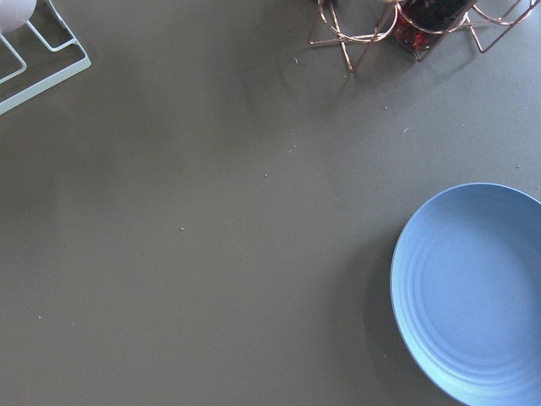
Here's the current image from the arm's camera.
Of the pair the point at (404, 131) and the point at (101, 336), the one farther out is the point at (404, 131).
From the look of it, the point at (2, 41) is 410mm from the camera.
The point at (108, 87) has a depth from the camera of 416mm.
Of the point at (504, 159) and the point at (90, 313), nearest the camera position is the point at (90, 313).
Seen from the camera, the point at (447, 57) lies at a depth of 484mm.
